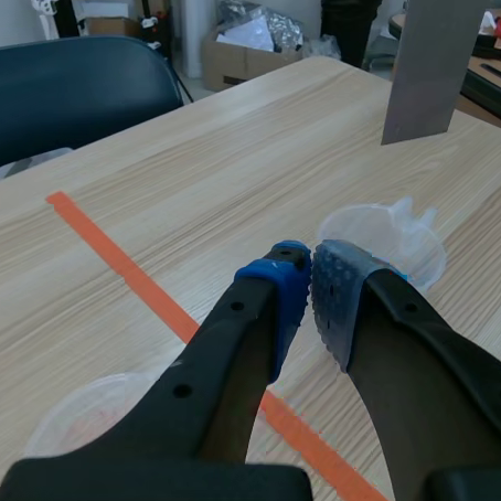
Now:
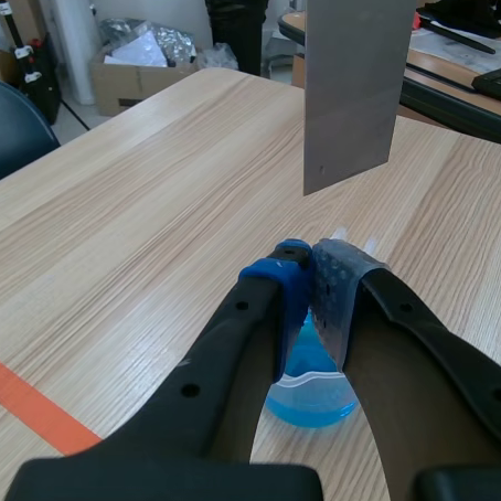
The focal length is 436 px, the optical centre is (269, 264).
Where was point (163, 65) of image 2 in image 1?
[270, 50]
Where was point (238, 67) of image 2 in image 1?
[342, 60]
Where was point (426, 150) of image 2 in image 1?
out of view
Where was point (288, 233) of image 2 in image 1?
[363, 203]
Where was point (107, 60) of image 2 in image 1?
[219, 38]
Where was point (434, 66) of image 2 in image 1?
out of view
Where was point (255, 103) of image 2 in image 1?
[354, 92]
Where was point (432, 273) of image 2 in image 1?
[482, 257]
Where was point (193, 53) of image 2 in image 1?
[300, 42]
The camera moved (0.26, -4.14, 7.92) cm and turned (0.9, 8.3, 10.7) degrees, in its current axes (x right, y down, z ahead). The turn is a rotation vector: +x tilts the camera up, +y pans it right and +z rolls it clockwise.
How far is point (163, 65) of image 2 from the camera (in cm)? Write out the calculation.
Match in image 1: (270, 50)
Lens distortion: small
With the camera's turn undone = (270, 50) rotated by (-0.9, -8.3, -10.7) degrees = (167, 64)
Disparity in x = 167 - 163 = 4 px, too small to triangulate
Depth by eye ≈ 200.5 cm
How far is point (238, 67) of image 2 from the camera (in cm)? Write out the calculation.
Match in image 1: (342, 60)
Lens distortion: small
With the camera's turn undone = (342, 60) rotated by (-0.9, -8.3, -10.7) degrees = (240, 66)
Disparity in x = 240 - 238 = 2 px, too small to triangulate
Depth by eye ≈ 223.6 cm
